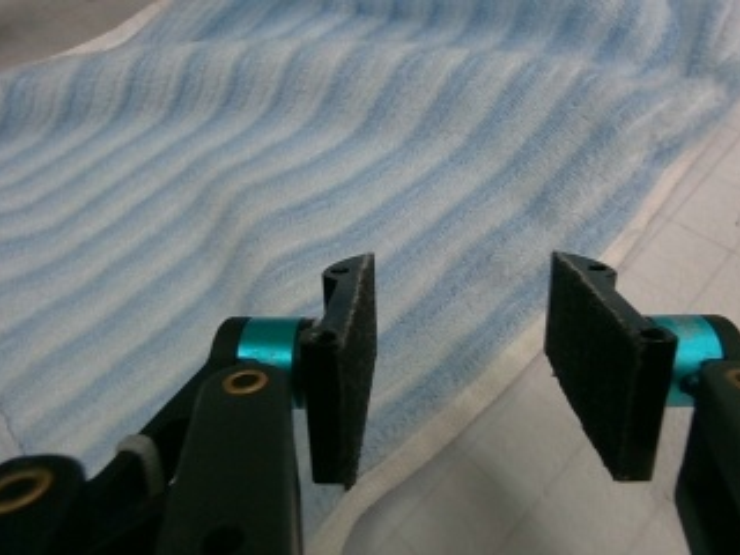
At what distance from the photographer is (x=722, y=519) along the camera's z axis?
2.27 inches

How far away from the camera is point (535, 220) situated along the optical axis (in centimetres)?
15.5

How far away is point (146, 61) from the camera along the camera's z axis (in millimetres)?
254

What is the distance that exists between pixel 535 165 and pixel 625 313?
107mm

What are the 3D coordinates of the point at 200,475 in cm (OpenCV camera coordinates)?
(-1.8, 2.1, 5.5)

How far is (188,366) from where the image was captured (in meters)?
0.15

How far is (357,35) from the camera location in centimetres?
22.9

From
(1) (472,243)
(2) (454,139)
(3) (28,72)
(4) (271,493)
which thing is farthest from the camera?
(3) (28,72)

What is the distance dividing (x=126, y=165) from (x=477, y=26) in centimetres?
15.8

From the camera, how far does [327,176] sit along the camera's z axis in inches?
7.25

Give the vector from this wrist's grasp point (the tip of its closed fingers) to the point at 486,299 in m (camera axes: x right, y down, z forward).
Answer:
(0.016, 0.000, 0.032)

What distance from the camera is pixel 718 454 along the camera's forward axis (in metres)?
0.06

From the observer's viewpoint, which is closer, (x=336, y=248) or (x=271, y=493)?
(x=271, y=493)

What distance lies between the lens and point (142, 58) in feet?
0.84

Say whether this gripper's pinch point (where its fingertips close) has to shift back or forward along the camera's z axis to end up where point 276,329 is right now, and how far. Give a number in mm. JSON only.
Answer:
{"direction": "back", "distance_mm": 27}

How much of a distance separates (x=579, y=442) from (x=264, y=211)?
125mm

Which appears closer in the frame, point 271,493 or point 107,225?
point 271,493

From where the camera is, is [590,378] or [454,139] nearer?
[590,378]

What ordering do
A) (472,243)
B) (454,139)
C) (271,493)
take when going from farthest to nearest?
(454,139)
(472,243)
(271,493)

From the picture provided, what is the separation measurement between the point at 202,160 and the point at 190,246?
43mm

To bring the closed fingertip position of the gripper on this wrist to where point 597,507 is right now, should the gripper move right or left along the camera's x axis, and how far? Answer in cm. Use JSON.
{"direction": "right", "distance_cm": 3.3}

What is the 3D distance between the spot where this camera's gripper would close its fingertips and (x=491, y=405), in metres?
0.03

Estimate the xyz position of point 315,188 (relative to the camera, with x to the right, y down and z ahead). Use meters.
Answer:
(-0.019, -0.032, 0.182)

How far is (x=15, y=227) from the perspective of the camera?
0.20 m

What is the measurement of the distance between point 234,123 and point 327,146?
0.05 m

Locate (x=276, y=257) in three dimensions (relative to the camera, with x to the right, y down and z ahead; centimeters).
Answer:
(-3.0, -0.6, 16.8)
